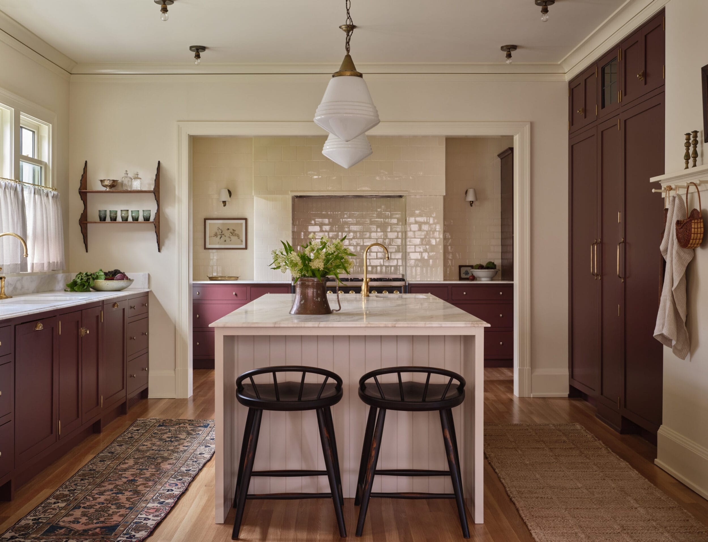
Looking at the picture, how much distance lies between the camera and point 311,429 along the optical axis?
272 cm

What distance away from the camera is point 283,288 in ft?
20.3

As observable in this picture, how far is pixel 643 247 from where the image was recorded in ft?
11.3

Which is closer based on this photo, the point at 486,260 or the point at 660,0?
the point at 660,0

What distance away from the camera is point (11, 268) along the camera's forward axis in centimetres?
380

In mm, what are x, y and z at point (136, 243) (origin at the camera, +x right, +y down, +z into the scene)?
(-1911, -240, 4699)

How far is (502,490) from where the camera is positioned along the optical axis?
9.24 ft

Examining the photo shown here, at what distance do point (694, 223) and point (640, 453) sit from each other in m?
1.50

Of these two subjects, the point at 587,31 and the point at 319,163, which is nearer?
the point at 587,31

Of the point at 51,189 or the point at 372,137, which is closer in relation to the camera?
the point at 51,189

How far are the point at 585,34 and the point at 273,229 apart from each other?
4.05 metres

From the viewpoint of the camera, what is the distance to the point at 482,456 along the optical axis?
8.09 feet

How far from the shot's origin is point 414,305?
318 centimetres

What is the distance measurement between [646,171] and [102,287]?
399 cm

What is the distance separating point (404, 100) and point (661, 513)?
11.6ft

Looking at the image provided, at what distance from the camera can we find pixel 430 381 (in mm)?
2723

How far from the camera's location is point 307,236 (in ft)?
23.5

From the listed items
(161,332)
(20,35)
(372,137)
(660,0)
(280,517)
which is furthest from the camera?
(372,137)

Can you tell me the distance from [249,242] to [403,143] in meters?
2.37

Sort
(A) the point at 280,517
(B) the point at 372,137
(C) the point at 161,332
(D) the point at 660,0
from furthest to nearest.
(B) the point at 372,137
(C) the point at 161,332
(D) the point at 660,0
(A) the point at 280,517

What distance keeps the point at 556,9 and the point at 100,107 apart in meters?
3.74

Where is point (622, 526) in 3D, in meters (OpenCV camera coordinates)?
(1.20, 1.14, 2.38)

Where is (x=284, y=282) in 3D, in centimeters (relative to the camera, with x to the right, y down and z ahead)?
(-81, 14, 619)
